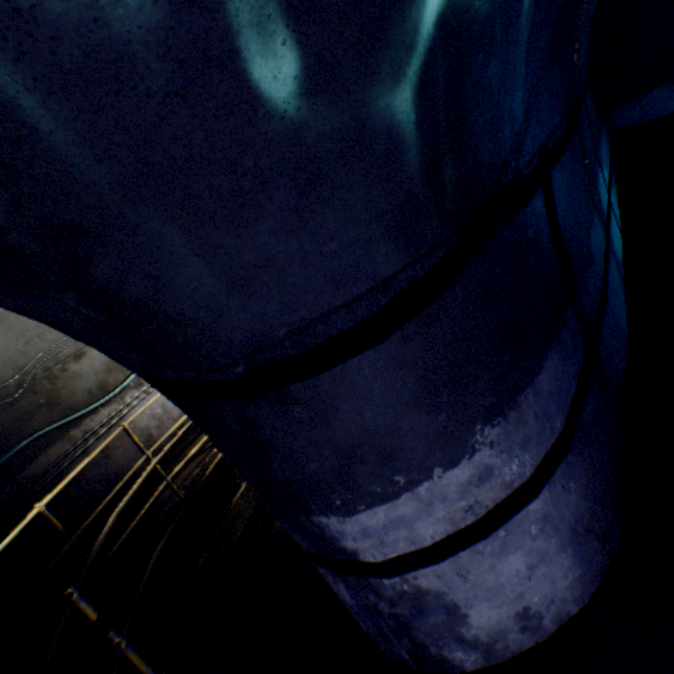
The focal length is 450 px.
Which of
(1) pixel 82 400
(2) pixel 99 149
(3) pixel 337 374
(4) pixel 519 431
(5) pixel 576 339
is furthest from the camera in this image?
(1) pixel 82 400

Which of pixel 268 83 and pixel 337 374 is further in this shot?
pixel 337 374

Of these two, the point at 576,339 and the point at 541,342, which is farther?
the point at 576,339

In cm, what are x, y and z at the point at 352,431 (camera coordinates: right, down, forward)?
(7, 40, 197)

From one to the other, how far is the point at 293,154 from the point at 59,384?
22.3ft

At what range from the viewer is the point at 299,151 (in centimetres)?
133

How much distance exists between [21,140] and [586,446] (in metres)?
2.86

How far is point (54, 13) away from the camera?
90 centimetres

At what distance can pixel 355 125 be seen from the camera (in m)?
1.37

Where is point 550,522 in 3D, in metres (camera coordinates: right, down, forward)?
(1.12, 0.96, 2.37)

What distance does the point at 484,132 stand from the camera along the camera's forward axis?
69.2 inches

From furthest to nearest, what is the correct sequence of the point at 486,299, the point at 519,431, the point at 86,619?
1. the point at 86,619
2. the point at 519,431
3. the point at 486,299

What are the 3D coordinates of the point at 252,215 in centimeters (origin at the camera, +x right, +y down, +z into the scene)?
(-27, -39, 142)

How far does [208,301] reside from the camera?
1610mm

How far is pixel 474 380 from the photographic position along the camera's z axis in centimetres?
203

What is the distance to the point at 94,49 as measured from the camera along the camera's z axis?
0.98 m

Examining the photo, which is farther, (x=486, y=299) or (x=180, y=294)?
(x=486, y=299)

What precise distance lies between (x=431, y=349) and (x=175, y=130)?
126cm

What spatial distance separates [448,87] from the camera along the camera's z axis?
151cm

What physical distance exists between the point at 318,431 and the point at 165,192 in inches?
45.5

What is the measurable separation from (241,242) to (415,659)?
2.62 m

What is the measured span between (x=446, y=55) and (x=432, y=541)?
2.08 m

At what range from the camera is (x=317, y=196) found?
4.73 ft
